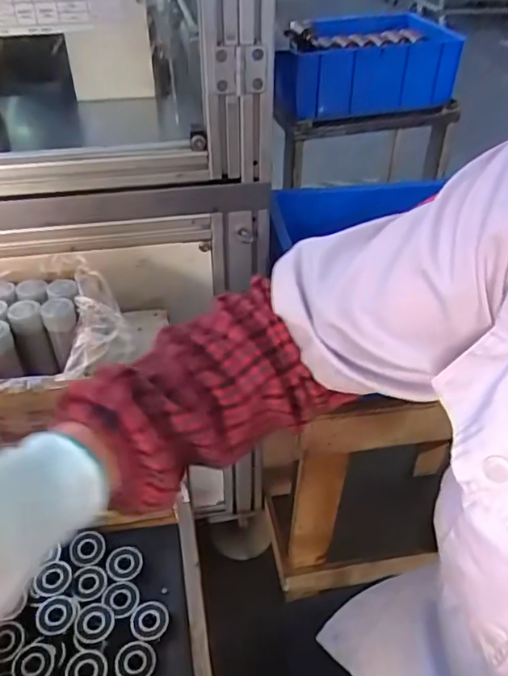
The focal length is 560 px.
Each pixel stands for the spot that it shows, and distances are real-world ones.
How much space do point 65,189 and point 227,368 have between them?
45.9cm

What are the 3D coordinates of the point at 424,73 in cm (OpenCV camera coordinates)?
(43.5, -67.3, 148.1)

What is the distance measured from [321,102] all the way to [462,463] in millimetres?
1374

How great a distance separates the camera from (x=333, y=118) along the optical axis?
1497 mm

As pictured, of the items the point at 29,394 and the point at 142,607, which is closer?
the point at 142,607

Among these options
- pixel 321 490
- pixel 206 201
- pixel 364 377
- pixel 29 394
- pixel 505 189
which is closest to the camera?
pixel 505 189

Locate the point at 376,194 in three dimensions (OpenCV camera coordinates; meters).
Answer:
(0.209, -0.244, 0.973)

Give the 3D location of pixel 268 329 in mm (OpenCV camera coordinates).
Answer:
(9, -5, 363)

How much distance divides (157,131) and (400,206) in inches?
18.82

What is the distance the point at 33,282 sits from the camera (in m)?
0.665

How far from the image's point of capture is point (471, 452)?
0.908 feet

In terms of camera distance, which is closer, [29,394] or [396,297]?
[396,297]

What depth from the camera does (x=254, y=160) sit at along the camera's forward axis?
725 millimetres

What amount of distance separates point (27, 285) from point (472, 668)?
1.904 feet

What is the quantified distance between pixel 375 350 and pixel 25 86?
87.2 cm

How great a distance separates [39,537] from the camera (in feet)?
0.761

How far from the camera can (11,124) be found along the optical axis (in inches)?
39.11

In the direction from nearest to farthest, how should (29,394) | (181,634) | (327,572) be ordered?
(181,634) → (29,394) → (327,572)

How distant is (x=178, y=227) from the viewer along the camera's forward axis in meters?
0.756

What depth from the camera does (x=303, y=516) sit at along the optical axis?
96.6 cm

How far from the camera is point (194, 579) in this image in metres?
0.461

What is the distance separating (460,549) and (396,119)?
143.0 centimetres
